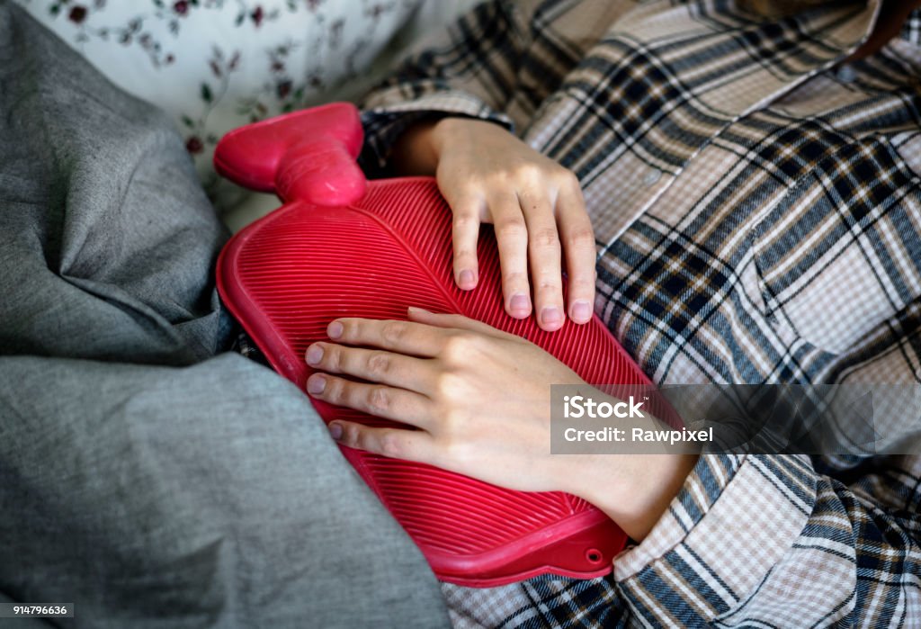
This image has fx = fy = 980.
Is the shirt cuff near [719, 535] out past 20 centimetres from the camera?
yes
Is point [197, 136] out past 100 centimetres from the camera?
no
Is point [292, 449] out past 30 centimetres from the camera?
yes
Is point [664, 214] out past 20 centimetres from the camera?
yes
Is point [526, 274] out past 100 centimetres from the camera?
no
